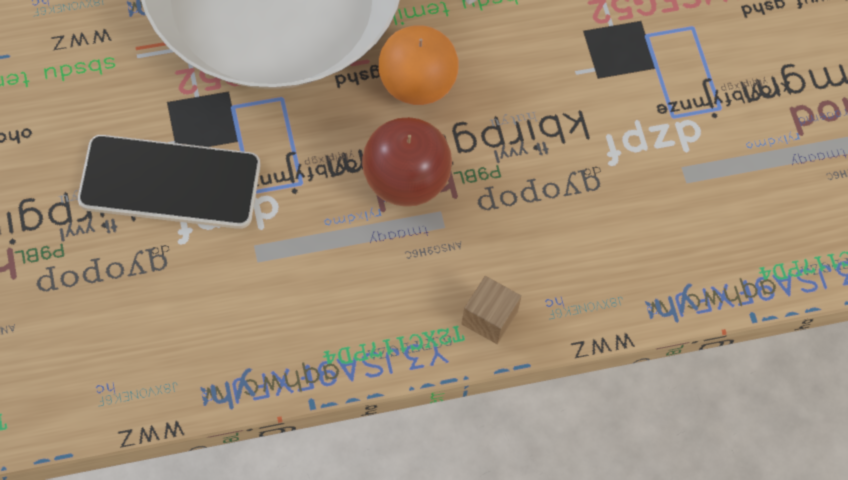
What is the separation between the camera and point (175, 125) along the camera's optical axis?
1.70 meters

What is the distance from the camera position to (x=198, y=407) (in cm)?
158.5

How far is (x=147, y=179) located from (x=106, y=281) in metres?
0.10

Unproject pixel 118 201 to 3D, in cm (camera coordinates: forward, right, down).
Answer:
(165.5, -26.6, -3.4)

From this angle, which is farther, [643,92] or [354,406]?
[643,92]

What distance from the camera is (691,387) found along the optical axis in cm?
255.1

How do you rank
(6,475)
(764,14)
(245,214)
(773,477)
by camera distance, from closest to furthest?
(6,475) < (245,214) < (764,14) < (773,477)

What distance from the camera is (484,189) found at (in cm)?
168.7

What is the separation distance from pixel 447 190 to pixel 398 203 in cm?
6.1

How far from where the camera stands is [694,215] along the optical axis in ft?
5.53

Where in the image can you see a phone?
[169, 181]

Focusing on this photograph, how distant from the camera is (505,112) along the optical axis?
1.72 meters

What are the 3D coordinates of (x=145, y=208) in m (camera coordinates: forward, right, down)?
(1.653, -0.242, -0.027)

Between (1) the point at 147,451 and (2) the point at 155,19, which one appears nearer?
(1) the point at 147,451

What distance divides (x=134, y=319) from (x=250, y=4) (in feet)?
1.08

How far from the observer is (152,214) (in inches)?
65.03

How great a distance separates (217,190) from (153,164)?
6.2 centimetres

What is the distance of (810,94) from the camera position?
1.75 metres
